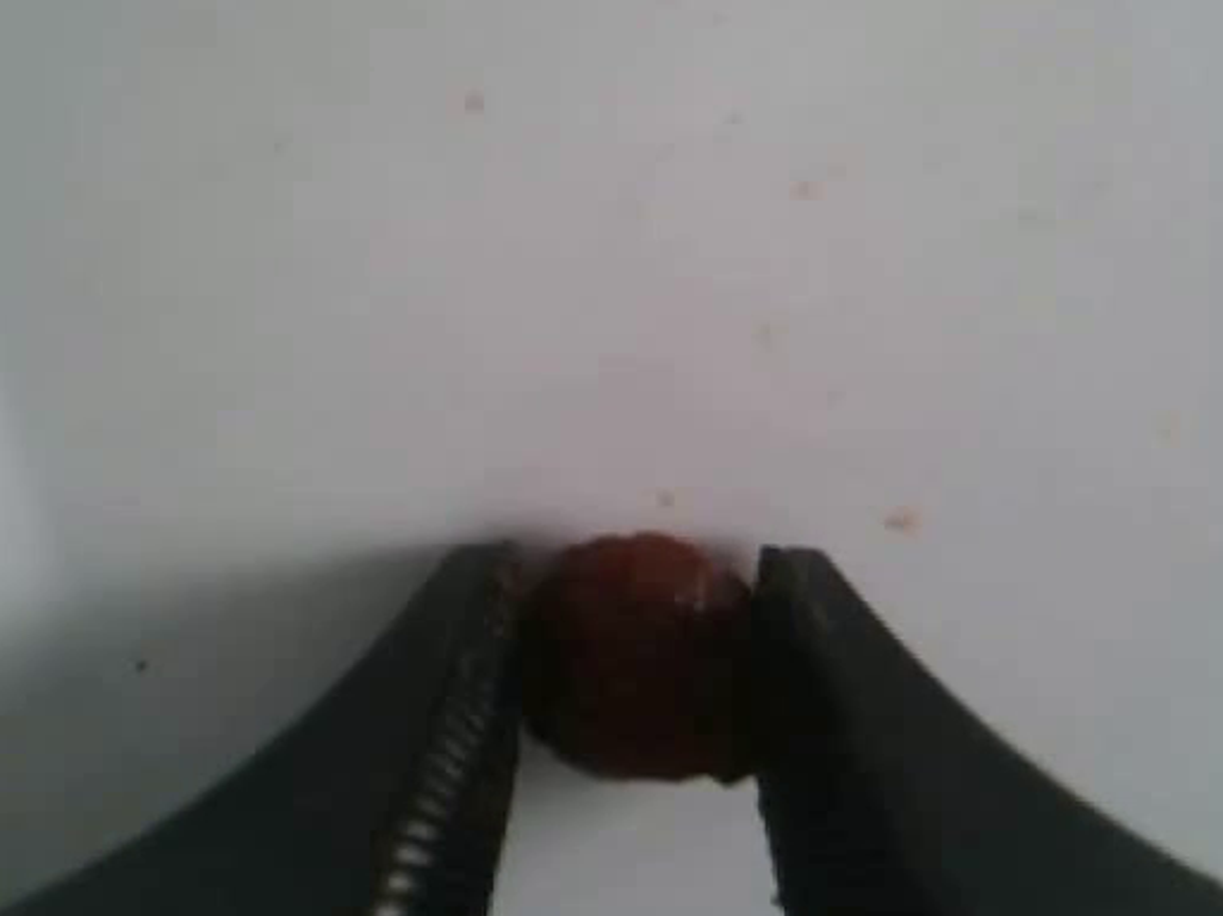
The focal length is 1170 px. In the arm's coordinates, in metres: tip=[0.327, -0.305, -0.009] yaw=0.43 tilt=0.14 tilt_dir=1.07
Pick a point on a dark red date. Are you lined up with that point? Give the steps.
Dark red date: at (630, 652)
Where the gripper would land: (648, 632)
Gap right in the picture ≈ -0.003 m
Gap up in the picture ≈ 0.007 m
Picture right, in the arm's axes = (cos(yaw), sin(yaw)) = (cos(0.43), sin(0.43)) = (0.909, 0.417)
Picture up, in the arm's axes = (-sin(yaw), cos(yaw)) = (-0.417, 0.909)
Move = gap right · picture right + gap up · picture up = -0.003 · (0.909, 0.417) + 0.007 · (-0.417, 0.909) = (-0.006, 0.005) m
Goal = tip + move = (0.327, -0.305) + (-0.006, 0.005) = (0.321, -0.300) m
Distance to move = √((-0.006)² + 0.005²) = 0.008 m
Lined up (within 0.02 m)? 0.008 < 0.02, so yes
